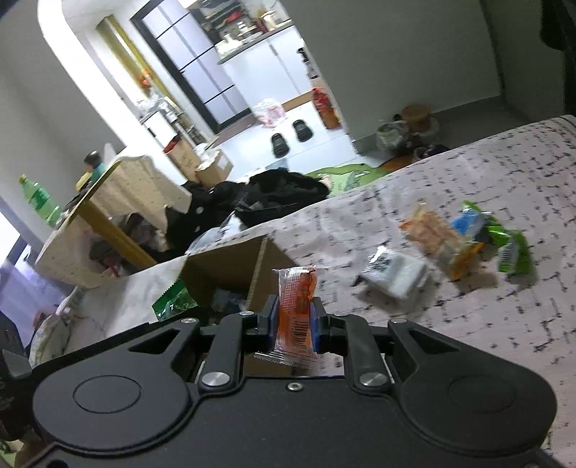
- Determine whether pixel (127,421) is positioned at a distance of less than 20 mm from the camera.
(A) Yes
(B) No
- B
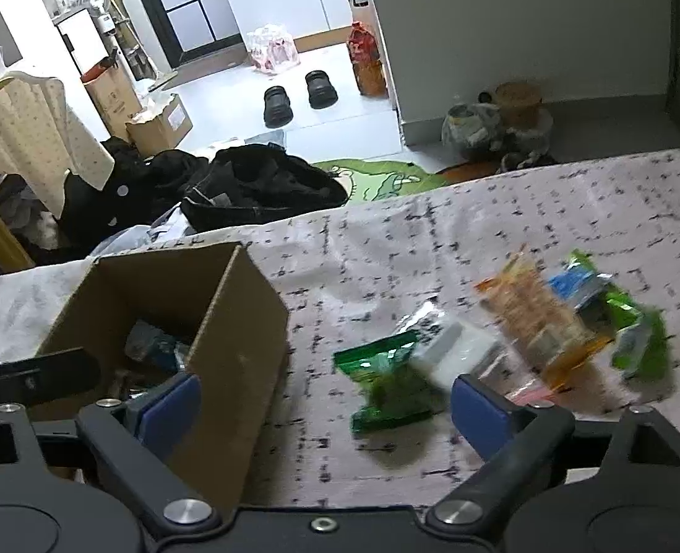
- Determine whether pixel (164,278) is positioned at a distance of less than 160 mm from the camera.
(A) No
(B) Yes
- A
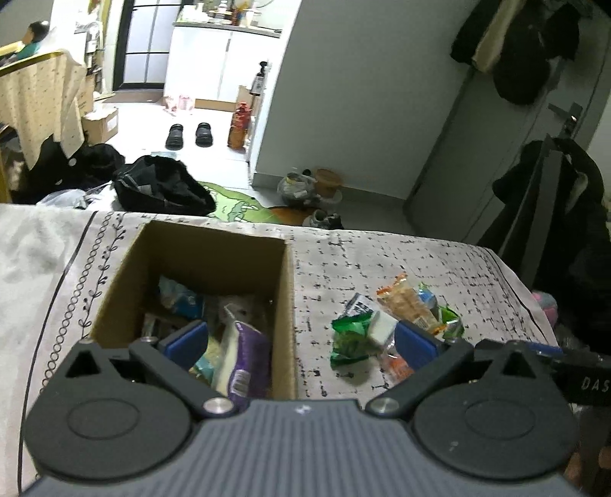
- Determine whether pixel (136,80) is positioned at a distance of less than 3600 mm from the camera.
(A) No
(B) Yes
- B
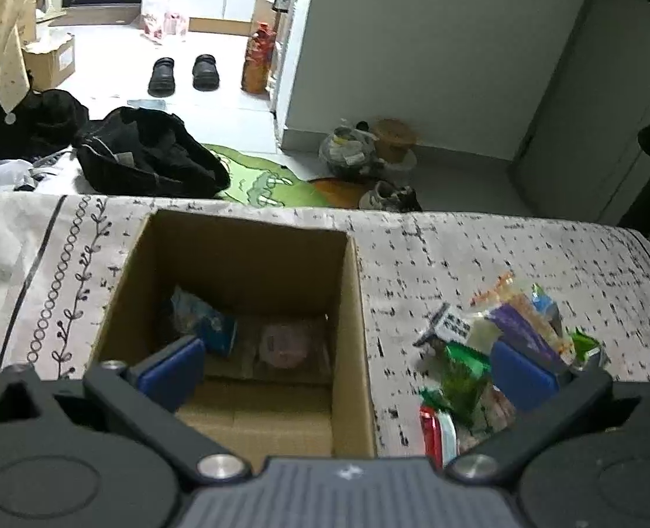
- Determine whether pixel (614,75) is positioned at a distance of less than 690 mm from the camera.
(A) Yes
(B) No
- B
